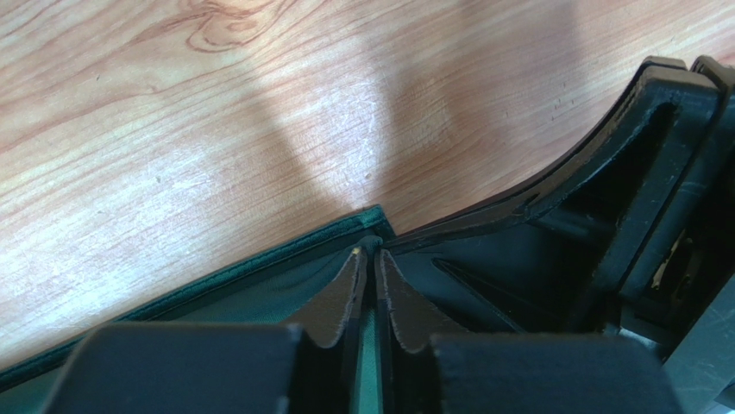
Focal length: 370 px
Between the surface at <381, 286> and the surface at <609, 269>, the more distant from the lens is the surface at <381, 286>.
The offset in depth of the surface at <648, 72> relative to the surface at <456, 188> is -9.2 centimetres.
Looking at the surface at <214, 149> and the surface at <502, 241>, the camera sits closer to the surface at <502, 241>.
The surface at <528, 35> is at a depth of 15.7 centimetres.
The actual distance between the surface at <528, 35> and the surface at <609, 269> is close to 11.2 centimetres.
